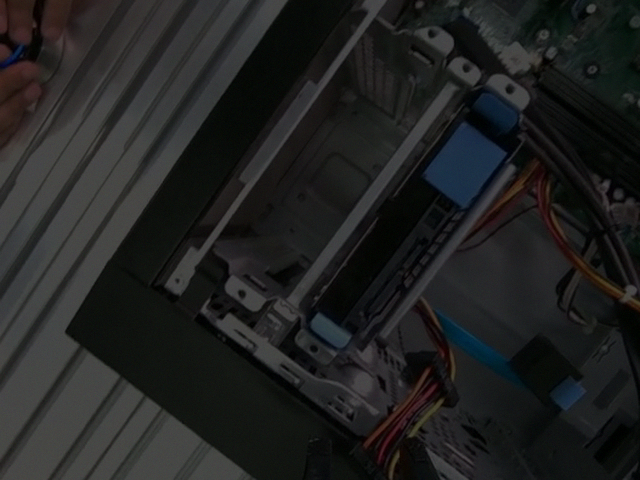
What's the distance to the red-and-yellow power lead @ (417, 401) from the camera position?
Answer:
It's about 180 mm away.
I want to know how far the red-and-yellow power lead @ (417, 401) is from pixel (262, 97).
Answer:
Close to 126 mm.
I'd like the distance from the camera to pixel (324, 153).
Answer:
I'd say 341 mm.
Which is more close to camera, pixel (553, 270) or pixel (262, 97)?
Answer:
The closer one is pixel (262, 97).
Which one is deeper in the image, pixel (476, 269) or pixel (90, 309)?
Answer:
Pixel (476, 269) is the more distant one.
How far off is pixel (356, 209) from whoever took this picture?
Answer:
The depth is 190 mm.
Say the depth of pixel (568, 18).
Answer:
It's about 306 mm away.
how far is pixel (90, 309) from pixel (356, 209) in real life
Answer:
About 108 mm apart.
